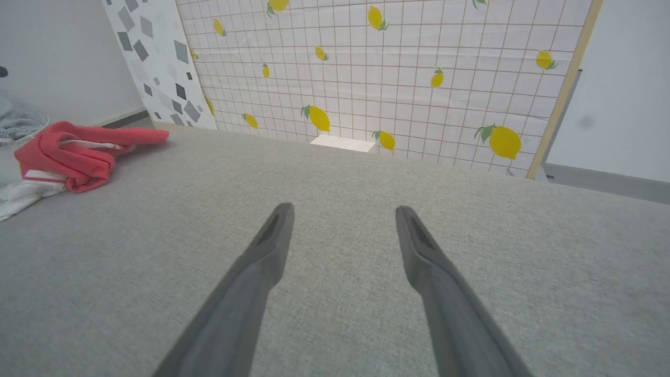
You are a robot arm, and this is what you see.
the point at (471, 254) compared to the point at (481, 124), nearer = the point at (471, 254)
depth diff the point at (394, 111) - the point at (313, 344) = 64.5 cm
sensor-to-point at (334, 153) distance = 35.5 cm
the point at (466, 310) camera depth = 6.4 cm
